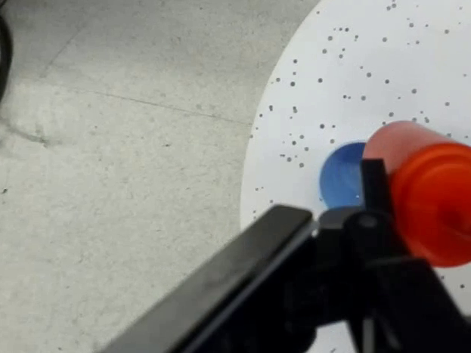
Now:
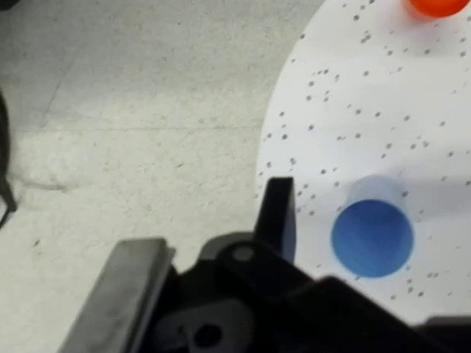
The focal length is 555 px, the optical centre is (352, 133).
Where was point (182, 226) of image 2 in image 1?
[154, 206]
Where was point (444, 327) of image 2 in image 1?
on the gripper
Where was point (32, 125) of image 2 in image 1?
[32, 73]
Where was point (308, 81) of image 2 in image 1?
[327, 35]
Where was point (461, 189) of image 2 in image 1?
hidden
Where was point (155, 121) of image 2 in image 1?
[154, 96]
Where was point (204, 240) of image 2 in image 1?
[172, 225]
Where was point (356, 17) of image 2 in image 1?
out of view
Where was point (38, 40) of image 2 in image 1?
out of view
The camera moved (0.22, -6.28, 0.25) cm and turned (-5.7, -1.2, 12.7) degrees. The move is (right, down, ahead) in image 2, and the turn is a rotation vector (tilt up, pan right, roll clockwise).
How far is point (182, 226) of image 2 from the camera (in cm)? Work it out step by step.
Same point in image 1: (154, 206)
Lens distortion: small
Without the rotation = (154, 206) rotated by (5.7, 1.2, -12.7) degrees = (184, 190)
Disparity in y = 190 − 226 = -36 px
Pixels from centre = 190 − 133 = 57 px
Depth = (focal length × move down − pixels from centre × move ahead) ÷ disparity = (555 × (-6.28) − 57 × 0.25) ÷ (-36) = (-3485.4 − 14.25) ÷ (-36) = -3499.65 ÷ (-36) = 97.2 cm
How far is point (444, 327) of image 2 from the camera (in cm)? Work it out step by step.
Same point in image 1: it moves with the camera, so can't triangulate
Depth ≈ 9.2 cm
